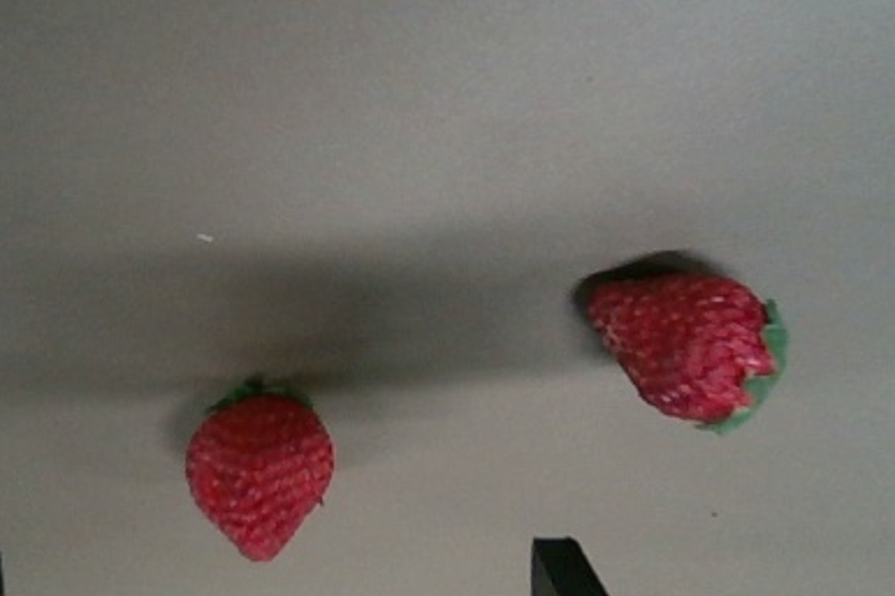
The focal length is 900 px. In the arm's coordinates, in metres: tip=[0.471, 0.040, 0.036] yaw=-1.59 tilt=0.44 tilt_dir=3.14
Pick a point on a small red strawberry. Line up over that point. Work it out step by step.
Small red strawberry: pixel (263, 448)
Going straight down, the gripper lands at: (273, 447)
Gap right in the picture ~ -0.002 m
Gap up in the picture ~ 0.000 m
Picture right, in the arm's axes = (cos(yaw), sin(yaw)) = (cos(-1.59), sin(-1.59)) = (-0.019, -1.000)
Picture up, in the arm's axes = (-sin(yaw), cos(yaw)) = (1.000, -0.019)
Move = gap right * picture right + gap up * picture up = -0.002 * (-0.019, -1.000) + 0.000 * (1.000, -0.019) = (0.000, 0.002) m
New position = tip + move = (0.471, 0.040) + (0.000, 0.002) = (0.471, 0.042) m
Distance to move = sqrt(0.000**2 + 0.002**2) = 0.002 m
Lined up before the move (within 0.02 m)? 0.002 < 0.02, so yes
